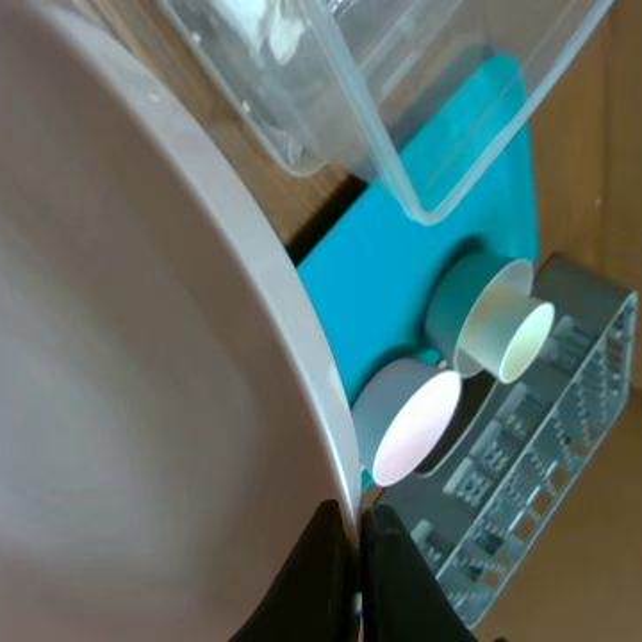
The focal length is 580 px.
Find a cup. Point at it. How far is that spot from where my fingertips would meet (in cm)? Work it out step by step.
Where the fingertips would meet: pixel (350, 528), depth ≈ 9.5 cm
Cup: pixel (409, 398), depth ≈ 46.7 cm
Ahead = object depth - fingertip depth = 46.7 - 9.5 = 37.2 cm
Right of the fingertips ≈ 4.3 cm
Down from the fingertips ≈ 2.7 cm
Distance = √(ahead² + right² + down²) = √(37.2² + 4.3² + 2.7²) = 37.5 cm
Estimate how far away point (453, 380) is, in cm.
51.6
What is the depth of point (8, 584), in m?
0.151
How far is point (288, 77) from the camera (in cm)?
27.6
